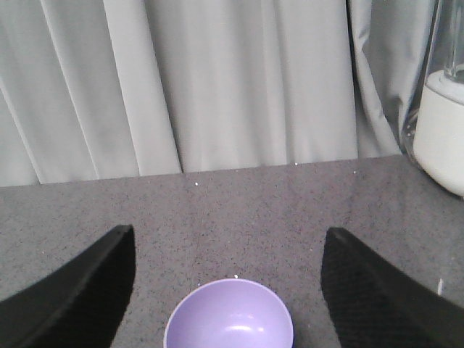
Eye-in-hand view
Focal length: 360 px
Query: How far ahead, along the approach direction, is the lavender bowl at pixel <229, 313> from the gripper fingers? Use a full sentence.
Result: The lavender bowl at pixel <229, 313> lies ahead of the gripper tips, along the gripper axis, by 231 millimetres.
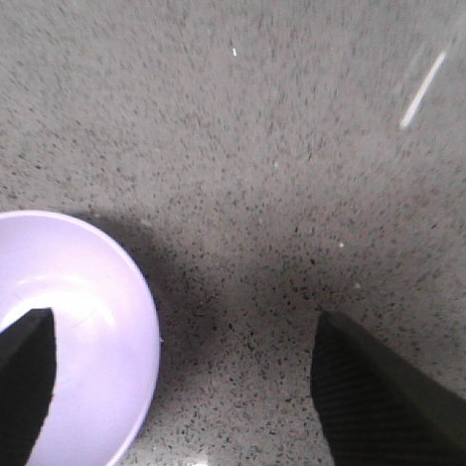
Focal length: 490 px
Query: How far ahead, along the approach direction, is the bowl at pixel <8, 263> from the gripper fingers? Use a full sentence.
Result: The bowl at pixel <8, 263> lies ahead of the gripper tips, along the gripper axis, by 130 millimetres.
